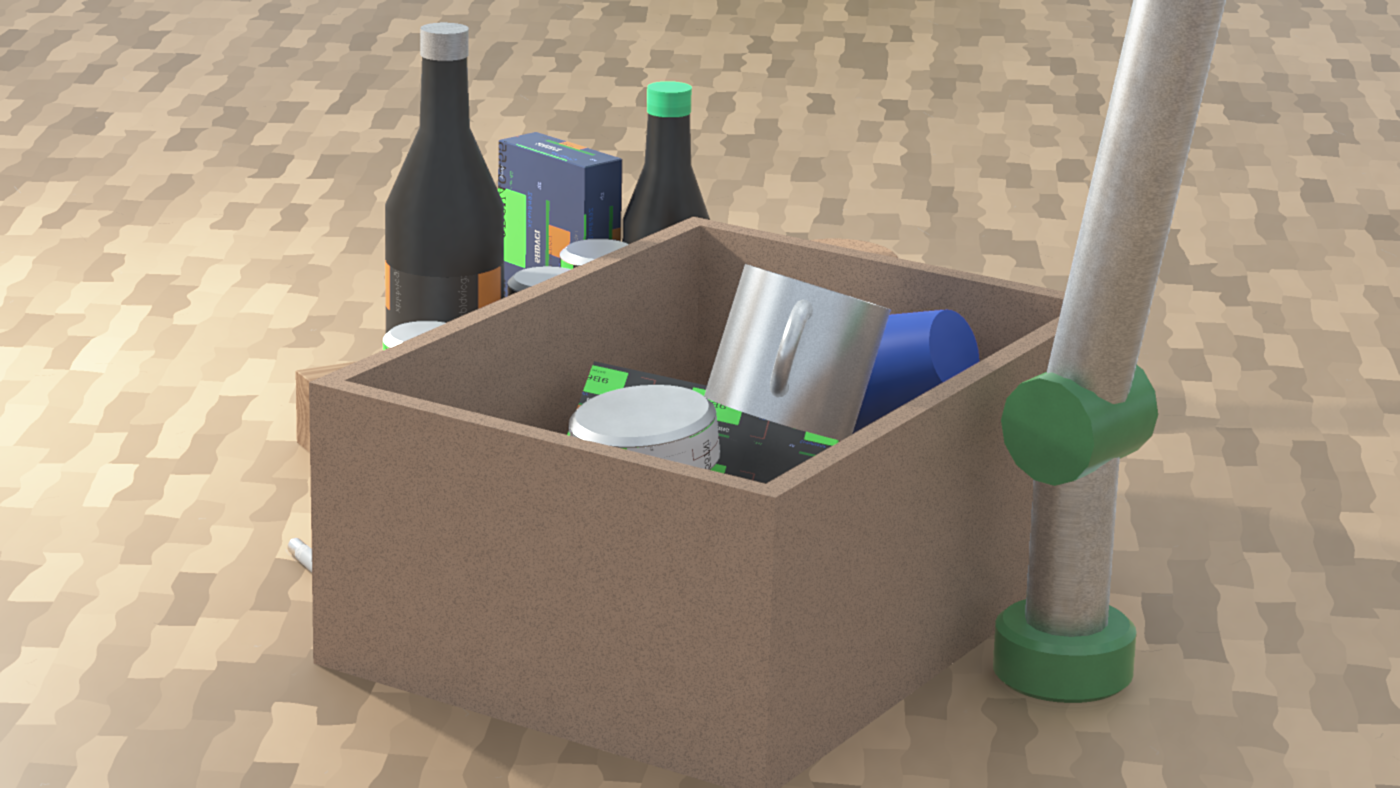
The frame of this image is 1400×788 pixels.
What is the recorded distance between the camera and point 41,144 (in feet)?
9.55

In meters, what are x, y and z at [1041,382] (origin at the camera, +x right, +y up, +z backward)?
(0.187, 0.006, -1.814)

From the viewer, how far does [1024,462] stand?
6.021 feet

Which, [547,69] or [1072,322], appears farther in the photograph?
[547,69]

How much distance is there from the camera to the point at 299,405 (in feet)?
7.25

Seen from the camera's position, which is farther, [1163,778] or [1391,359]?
[1391,359]

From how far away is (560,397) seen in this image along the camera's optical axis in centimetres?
203.2

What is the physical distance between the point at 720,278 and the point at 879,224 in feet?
2.04

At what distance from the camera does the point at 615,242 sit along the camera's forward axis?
2.22 metres

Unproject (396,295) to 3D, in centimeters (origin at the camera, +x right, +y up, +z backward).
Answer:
(-19.2, 6.2, -210.1)

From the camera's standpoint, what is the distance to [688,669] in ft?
5.72

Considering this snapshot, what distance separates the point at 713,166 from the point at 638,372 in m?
0.90

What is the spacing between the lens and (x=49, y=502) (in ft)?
6.93

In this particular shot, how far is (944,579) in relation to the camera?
6.161 feet

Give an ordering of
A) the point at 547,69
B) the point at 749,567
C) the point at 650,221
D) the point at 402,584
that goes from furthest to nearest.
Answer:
1. the point at 547,69
2. the point at 650,221
3. the point at 402,584
4. the point at 749,567

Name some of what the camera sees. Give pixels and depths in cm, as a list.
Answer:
- can (652, 423): 188.5 cm

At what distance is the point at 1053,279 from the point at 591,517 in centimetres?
93.7

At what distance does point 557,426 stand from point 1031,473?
1.111 feet
